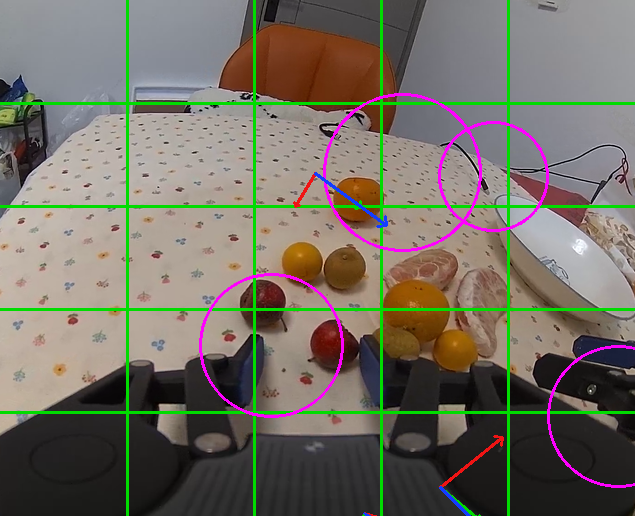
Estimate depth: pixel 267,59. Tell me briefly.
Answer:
82.3 centimeters or so.
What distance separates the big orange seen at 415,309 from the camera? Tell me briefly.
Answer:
Looks like 17.9 centimeters.
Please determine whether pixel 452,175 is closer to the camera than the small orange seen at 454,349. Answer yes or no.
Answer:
no
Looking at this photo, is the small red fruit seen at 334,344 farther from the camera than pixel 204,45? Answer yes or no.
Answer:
no
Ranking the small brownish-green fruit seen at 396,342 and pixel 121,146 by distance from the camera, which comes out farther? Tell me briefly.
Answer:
The farther one is pixel 121,146.
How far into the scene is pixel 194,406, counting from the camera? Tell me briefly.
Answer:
Maybe 7.2 centimeters.
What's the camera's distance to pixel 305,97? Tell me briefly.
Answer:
I'd say 89.3 centimeters.
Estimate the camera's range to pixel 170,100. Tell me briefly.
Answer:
It's 136.0 centimeters away.
